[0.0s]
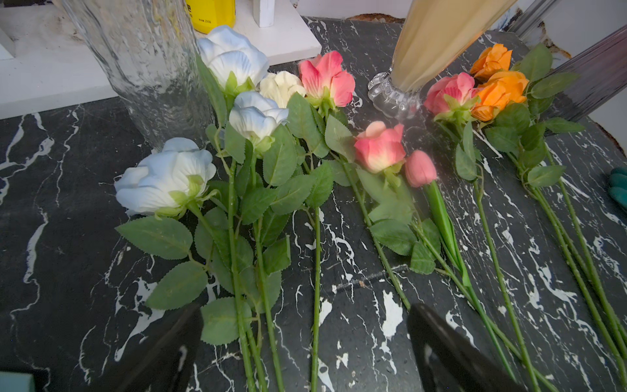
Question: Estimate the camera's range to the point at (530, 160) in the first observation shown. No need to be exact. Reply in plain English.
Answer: The point at (530, 160) in the first observation shown has a depth from the camera of 35 cm.

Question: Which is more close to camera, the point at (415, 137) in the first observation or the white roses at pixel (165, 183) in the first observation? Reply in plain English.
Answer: In the depth comparison of the point at (415, 137) in the first observation and the white roses at pixel (165, 183) in the first observation, the closer one is the white roses at pixel (165, 183) in the first observation.

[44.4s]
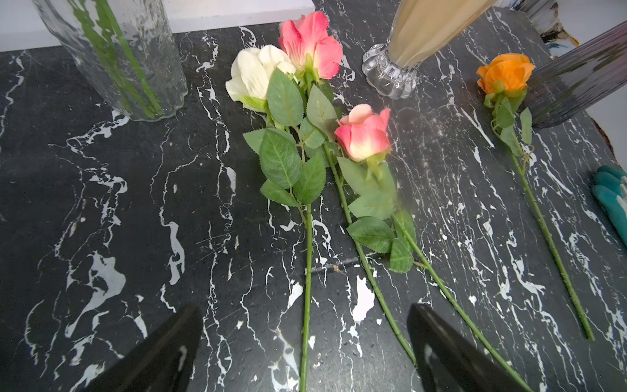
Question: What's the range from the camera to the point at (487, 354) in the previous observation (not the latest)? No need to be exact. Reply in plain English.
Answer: The depth of the point at (487, 354) in the previous observation (not the latest) is 24 cm.

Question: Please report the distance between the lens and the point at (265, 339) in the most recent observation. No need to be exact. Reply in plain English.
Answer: From where the picture was taken, the point at (265, 339) in the most recent observation is about 20 cm away.

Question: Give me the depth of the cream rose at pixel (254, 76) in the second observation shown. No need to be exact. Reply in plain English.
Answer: The depth at the cream rose at pixel (254, 76) in the second observation shown is 23 cm.

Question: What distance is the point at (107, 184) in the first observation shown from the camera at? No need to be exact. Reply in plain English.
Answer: The image puts the point at (107, 184) in the first observation shown at a depth of 23 cm.

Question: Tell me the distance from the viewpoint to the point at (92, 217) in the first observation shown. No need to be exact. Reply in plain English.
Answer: From the lens, the point at (92, 217) in the first observation shown is about 21 cm away.

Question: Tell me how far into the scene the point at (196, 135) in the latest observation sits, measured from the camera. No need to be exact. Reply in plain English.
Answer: The estimated depth of the point at (196, 135) in the latest observation from the camera is 24 cm.

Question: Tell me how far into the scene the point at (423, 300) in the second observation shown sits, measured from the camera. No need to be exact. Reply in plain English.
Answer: Along the camera's viewing axis, the point at (423, 300) in the second observation shown is 25 cm out.

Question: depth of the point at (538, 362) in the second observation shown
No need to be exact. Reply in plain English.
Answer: The point at (538, 362) in the second observation shown sits 26 cm from the camera.

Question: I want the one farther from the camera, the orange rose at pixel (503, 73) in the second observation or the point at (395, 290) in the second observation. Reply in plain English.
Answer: Of the orange rose at pixel (503, 73) in the second observation and the point at (395, 290) in the second observation, the one farther from the camera is the orange rose at pixel (503, 73) in the second observation.

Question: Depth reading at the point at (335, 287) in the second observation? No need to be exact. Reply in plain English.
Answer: The depth of the point at (335, 287) in the second observation is 23 cm.

